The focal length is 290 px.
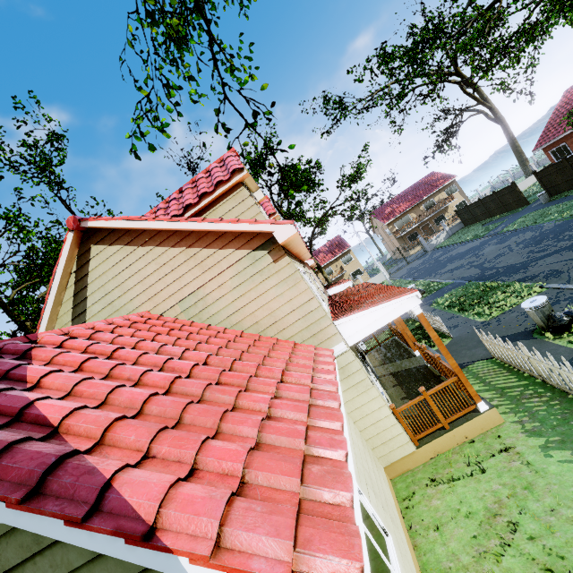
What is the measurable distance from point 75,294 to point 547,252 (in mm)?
19673

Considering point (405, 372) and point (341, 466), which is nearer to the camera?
point (341, 466)

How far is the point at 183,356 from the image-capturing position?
4.71m

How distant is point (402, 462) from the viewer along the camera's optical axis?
6715 millimetres

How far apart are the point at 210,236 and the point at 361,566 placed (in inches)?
256

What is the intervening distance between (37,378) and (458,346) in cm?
1198

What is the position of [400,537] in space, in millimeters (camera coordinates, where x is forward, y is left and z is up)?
(4699, -1872, -4119)

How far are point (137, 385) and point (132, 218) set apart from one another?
16.0 feet

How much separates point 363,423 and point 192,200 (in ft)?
22.8

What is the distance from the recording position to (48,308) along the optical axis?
24.2ft

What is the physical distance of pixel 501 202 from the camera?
95.9 ft

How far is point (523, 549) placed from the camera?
4.18 metres

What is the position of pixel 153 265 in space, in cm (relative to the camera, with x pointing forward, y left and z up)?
(728, 338, 53)

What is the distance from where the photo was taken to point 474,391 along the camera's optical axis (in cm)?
651

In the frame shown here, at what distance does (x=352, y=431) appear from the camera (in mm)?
6188

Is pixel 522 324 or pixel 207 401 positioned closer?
pixel 207 401

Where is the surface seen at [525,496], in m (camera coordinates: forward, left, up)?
(4.80, -3.99, -3.52)

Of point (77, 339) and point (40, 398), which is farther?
point (77, 339)

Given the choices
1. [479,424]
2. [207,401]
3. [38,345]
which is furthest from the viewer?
[479,424]

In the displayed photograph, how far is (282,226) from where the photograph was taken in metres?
6.56

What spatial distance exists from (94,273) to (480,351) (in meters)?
12.0

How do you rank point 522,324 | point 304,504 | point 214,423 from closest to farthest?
point 304,504
point 214,423
point 522,324

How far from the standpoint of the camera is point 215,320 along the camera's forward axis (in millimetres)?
7133
